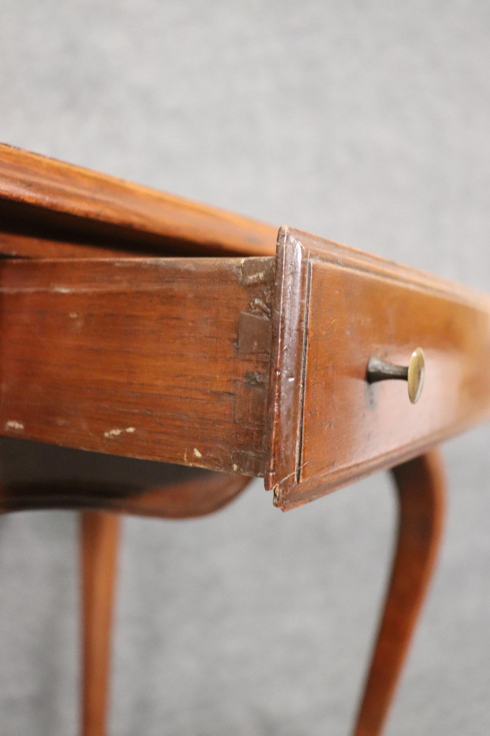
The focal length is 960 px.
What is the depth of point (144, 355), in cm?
31.0
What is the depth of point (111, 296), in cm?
31.8
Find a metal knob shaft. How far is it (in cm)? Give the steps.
Position in the image: (399, 372)
Opposite edges: (367, 368), (423, 375)
Span in pixels = √((423 − 367)² + (375 − 368)²) = 56 px
Actual span ≈ 1.9 cm
Depth = focal length × actual span / span in pixels = 960 × 1.9 / 56 = 32.6 cm
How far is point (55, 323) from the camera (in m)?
0.331
